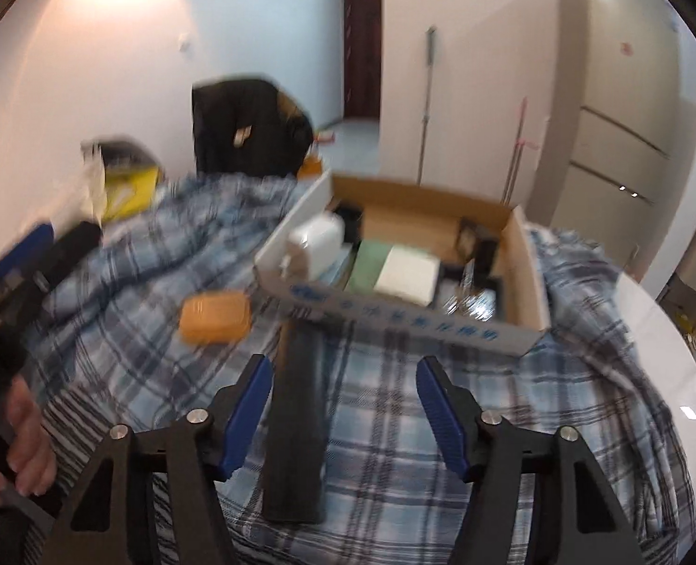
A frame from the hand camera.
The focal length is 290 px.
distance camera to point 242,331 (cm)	21.8
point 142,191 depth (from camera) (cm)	38.0
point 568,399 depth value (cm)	17.2
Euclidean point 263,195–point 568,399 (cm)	41.9
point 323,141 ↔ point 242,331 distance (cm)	319.0
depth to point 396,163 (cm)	160.3
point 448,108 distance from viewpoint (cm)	127.6
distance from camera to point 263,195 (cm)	37.0
